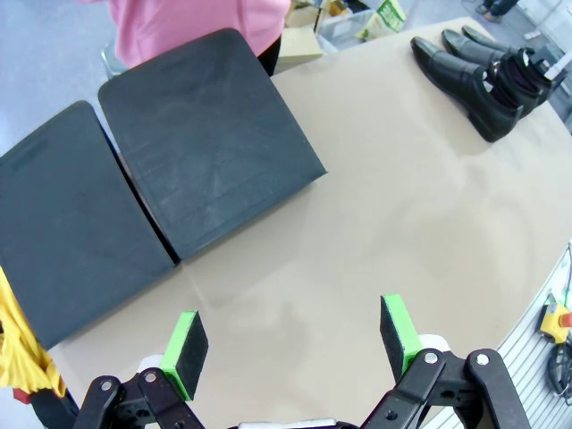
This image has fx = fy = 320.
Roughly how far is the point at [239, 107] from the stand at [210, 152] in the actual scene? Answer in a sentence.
The actual distance between the point at [239, 107] and the stand at [210, 152] is close to 7.0 centimetres.
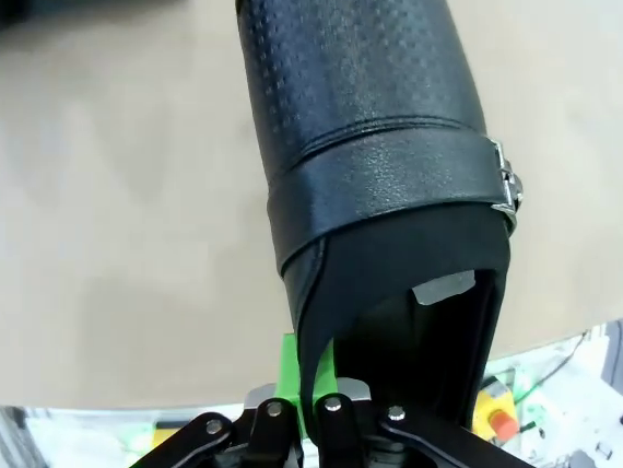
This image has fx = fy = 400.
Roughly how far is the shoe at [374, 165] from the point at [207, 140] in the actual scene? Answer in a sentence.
The actual distance between the shoe at [374, 165] and the point at [207, 140] is close to 26.2 centimetres.
